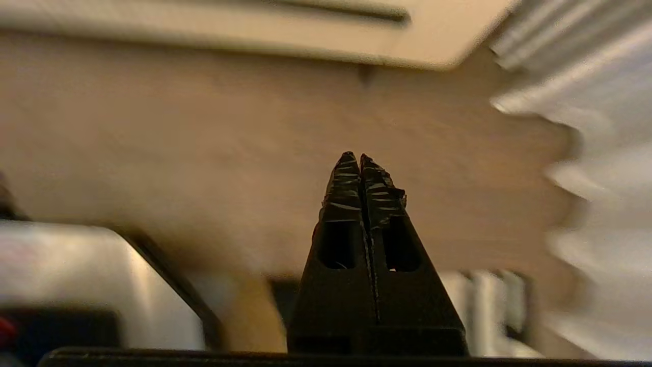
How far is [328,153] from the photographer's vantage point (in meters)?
0.734

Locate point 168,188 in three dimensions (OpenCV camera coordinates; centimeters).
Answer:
(-33.0, 0.6, 68.1)

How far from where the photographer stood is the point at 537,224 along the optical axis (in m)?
0.756

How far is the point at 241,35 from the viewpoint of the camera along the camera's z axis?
58.5cm

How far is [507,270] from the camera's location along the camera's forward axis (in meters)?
0.724

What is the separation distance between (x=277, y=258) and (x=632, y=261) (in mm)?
688

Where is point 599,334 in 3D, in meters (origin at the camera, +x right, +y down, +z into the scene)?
(0.545, 0.299, 0.651)

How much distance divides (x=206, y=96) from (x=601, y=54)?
2.500 feet

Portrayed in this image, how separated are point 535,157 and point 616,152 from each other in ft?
0.494

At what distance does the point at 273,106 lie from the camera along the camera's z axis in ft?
2.428

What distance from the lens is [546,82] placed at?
2.177 feet

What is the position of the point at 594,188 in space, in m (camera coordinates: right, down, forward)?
(0.593, 0.007, 0.720)

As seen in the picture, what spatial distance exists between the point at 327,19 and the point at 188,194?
1.432ft

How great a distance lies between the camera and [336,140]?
0.740 m

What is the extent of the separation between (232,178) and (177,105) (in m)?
0.206

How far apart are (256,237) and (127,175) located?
0.971 feet

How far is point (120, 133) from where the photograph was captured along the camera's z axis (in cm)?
69.1

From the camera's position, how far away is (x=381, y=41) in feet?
1.939
